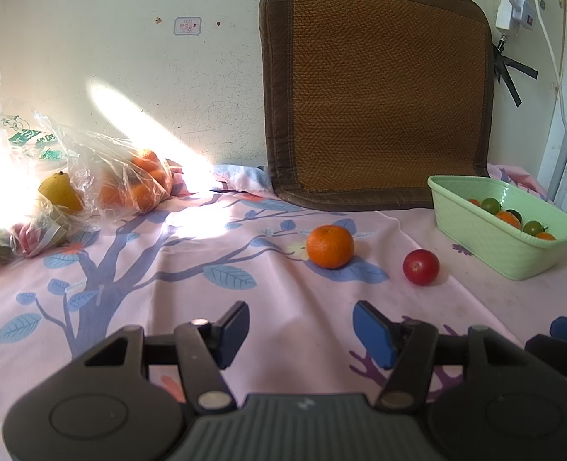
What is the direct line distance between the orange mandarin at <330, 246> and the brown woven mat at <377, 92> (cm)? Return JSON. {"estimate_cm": 26.5}
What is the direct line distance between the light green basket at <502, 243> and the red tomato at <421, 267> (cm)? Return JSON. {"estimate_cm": 9.4}
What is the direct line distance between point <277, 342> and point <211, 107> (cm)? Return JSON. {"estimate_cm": 31.0}
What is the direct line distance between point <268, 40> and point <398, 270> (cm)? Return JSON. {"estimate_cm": 30.2}
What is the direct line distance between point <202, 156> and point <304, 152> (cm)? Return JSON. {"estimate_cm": 13.7}
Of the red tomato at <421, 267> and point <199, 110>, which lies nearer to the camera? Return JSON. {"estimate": "red tomato at <421, 267>"}
